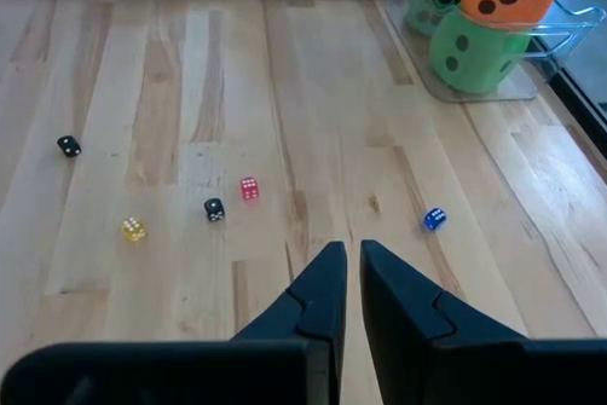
<question>If a spotlight sweeping sideways lit the pink die near [248, 185] first and then the blue die near [437, 215], which way was it moving, left or right?</question>
<answer>Right.</answer>
<question>Which side of the blue die near [437, 215], left or right in the camera view, faces away from the small black die near [68, 144]?</question>
<answer>Right.</answer>
<question>From the camera's view, does putting your hand on the left side of the pink die near [248, 185] and pushing move the pink die near [248, 185] toward the orange die near [498, 0]?</question>
<answer>Yes.</answer>
<question>Relative to the small black die near [68, 144], is steering to the left a move toward or away from it?</question>
<answer>Toward.</answer>
<question>Is the orange die near [498, 0] lost if only the left half of the frame is kept?</question>
<answer>Yes.</answer>
